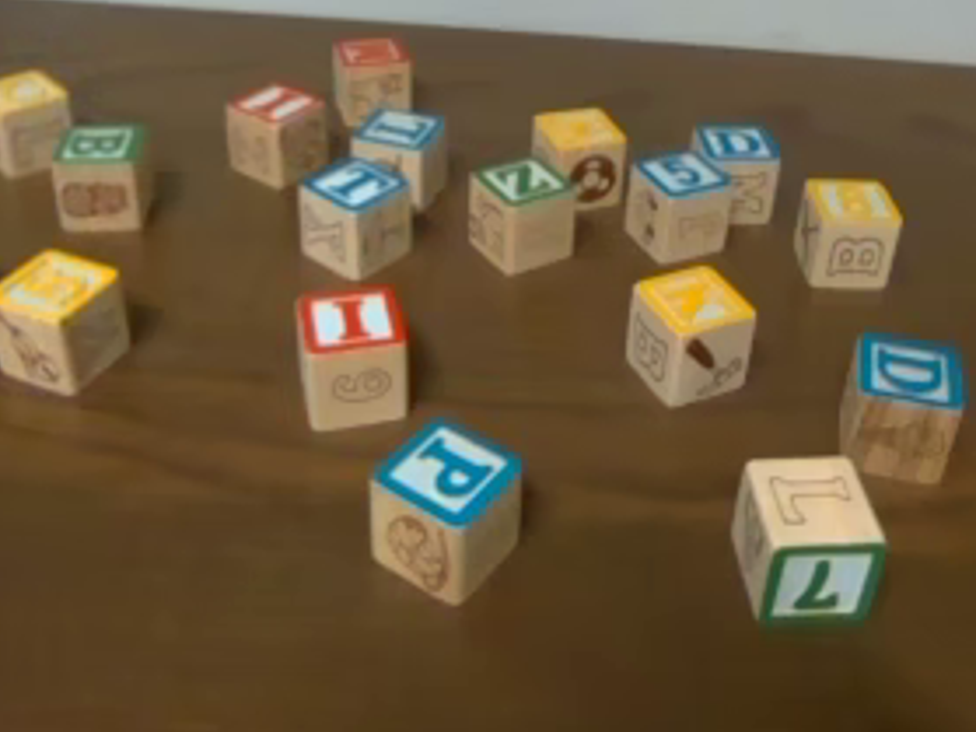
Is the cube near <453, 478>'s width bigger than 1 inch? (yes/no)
yes
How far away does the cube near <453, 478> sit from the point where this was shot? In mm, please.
293 millimeters
